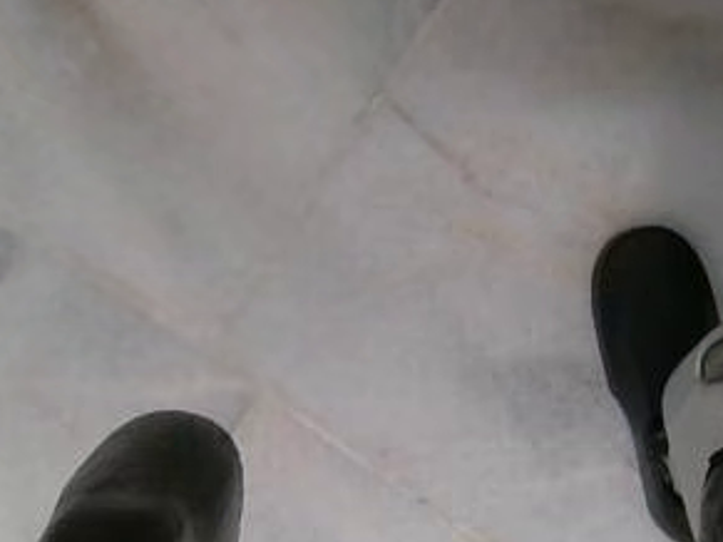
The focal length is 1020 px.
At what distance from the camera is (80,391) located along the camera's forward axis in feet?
2.19

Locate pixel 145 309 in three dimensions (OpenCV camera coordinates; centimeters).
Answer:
(-13.8, 2.6, 65.6)

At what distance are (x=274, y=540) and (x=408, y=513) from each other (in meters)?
0.09

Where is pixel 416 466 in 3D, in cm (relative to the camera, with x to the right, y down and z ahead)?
(3.5, 12.5, 64.0)

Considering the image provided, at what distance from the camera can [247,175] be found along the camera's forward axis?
64.0 centimetres

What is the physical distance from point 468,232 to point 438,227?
18 mm

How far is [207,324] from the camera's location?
65.1 cm

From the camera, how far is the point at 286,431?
649mm

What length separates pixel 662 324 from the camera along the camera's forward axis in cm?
57.4

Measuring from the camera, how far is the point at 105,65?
646mm

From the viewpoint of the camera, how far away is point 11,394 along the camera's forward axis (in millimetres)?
675

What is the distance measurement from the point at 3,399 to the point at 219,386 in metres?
0.15

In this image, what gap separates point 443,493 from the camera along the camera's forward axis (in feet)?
2.10

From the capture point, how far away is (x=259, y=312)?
0.65 metres

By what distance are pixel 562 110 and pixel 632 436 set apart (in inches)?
7.86

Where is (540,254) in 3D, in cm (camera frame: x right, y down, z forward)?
(10.9, -0.9, 62.0)

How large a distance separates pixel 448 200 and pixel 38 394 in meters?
0.30

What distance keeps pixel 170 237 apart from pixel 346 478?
190 mm
